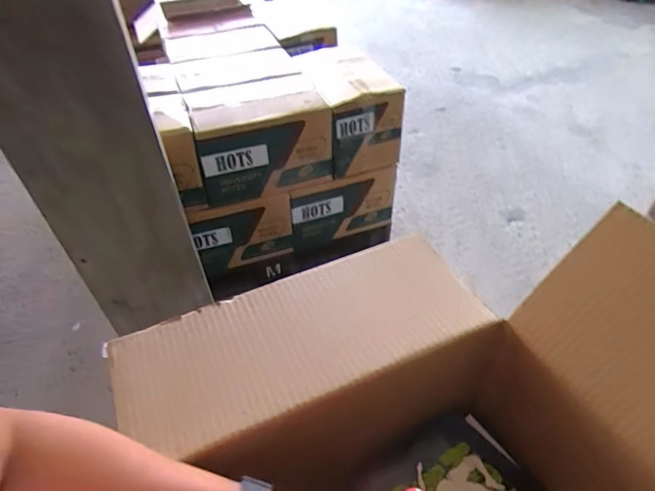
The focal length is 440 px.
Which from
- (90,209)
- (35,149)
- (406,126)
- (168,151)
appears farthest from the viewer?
(406,126)

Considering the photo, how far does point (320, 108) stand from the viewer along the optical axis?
4.612ft

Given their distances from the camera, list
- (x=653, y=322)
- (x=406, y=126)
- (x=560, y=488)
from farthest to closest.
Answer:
(x=406, y=126) > (x=560, y=488) > (x=653, y=322)

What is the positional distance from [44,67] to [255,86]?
0.835m

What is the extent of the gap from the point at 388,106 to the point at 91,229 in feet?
3.225

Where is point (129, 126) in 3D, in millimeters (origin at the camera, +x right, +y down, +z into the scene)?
(-402, -242, 891)

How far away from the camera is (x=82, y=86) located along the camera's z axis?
0.779 meters

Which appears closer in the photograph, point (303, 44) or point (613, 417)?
point (613, 417)

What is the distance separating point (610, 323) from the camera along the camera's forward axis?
0.418m

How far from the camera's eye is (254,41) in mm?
1769

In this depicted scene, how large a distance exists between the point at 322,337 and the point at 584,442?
287mm

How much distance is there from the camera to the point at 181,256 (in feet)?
3.904

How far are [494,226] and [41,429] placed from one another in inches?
79.67

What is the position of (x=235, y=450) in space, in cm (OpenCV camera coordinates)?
(-8.7, 19.4, 41.4)

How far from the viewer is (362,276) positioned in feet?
1.809

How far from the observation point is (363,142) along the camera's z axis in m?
1.548

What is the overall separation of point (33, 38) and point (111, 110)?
167 millimetres

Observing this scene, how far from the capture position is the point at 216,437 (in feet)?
1.336

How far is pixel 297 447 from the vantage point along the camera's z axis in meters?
0.498

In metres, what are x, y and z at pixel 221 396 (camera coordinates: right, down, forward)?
(-0.108, 0.153, 0.444)

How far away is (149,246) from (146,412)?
769 millimetres

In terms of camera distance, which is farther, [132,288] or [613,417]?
[132,288]
